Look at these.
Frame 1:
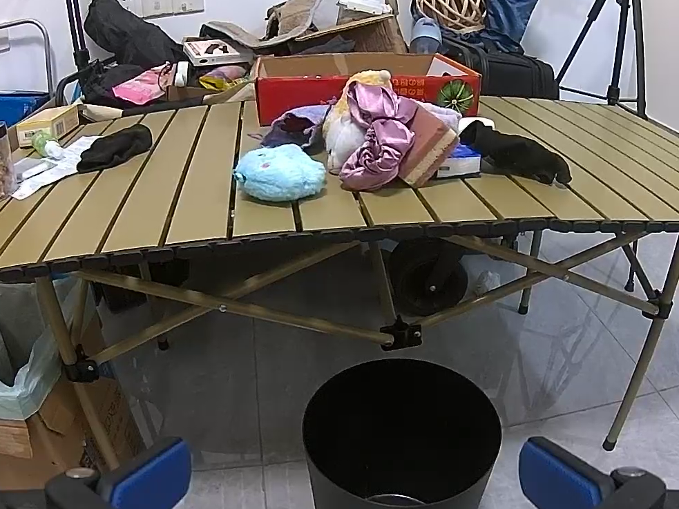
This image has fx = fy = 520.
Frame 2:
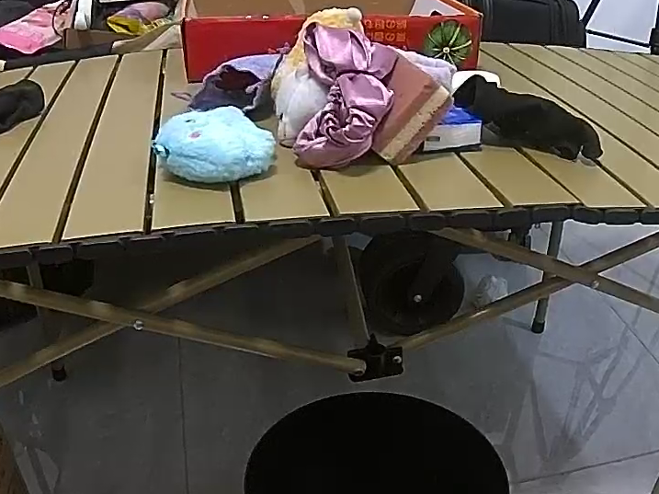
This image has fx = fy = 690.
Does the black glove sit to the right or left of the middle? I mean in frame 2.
Right.
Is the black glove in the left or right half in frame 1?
Right.
